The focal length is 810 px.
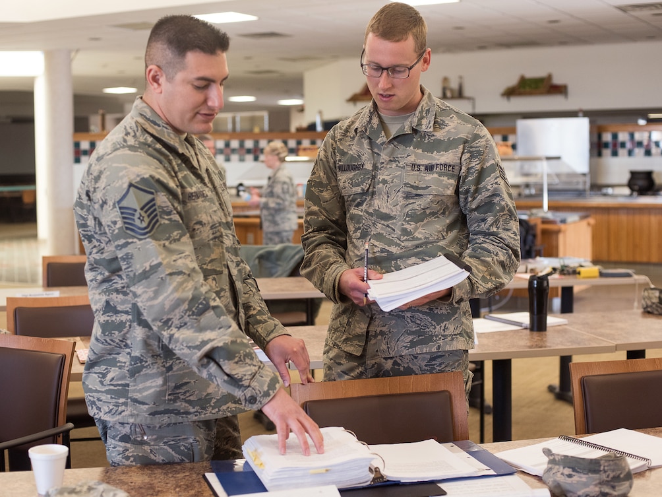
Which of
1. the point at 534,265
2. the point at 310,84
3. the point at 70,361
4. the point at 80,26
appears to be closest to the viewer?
the point at 70,361

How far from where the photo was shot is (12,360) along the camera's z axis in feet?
8.70

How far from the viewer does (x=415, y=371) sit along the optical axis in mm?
2228

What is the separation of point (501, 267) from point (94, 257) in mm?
1080

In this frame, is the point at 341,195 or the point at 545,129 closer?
the point at 341,195

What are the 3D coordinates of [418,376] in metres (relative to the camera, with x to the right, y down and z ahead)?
(0.22, 0.33, 2.07)

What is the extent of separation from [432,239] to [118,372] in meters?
0.91

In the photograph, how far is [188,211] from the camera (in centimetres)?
170

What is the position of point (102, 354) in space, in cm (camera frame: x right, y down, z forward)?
(-48, 22, 170)

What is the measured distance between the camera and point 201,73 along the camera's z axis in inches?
64.6

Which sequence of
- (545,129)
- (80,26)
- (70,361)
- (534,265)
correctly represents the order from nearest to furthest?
(70,361) → (534,265) → (80,26) → (545,129)

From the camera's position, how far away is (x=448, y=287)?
2010mm

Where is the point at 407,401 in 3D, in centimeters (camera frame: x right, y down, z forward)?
(19, 39, 205)

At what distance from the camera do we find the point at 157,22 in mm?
1693

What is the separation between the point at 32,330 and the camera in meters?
3.55

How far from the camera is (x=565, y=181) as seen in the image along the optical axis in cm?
1287

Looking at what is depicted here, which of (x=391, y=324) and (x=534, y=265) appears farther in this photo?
(x=534, y=265)

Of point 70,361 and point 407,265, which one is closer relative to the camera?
point 407,265

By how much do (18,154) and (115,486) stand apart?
2479cm

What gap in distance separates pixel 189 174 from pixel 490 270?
2.85 ft

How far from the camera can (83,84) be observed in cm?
1850

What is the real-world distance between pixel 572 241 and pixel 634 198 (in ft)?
10.6

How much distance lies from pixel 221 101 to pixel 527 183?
450 inches
